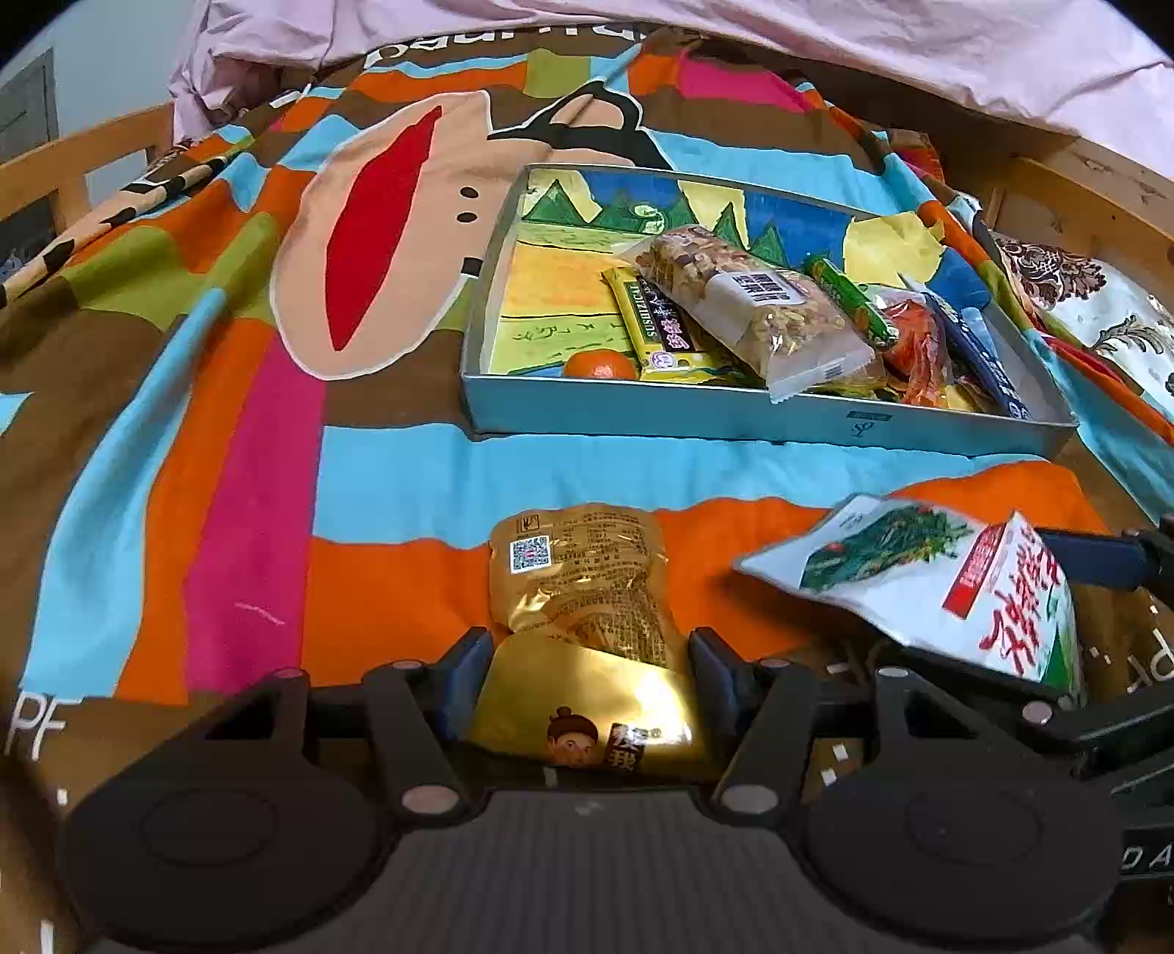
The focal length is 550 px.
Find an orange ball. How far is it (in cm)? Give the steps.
Pixel: (601, 362)
Opposite edges: (565, 362), (633, 365)
Apparent size = √((633 − 565)² + (365 − 362)²) = 68 px
Actual size ≈ 3.1 cm
Depth = focal length × actual size ÷ apparent size = 550 × 3.1 ÷ 68 = 25.1 cm
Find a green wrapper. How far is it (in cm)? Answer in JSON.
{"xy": [841, 289], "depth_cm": 29.2}
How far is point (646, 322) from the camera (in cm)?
27.5
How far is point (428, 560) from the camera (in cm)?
18.4
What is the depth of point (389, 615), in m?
0.159
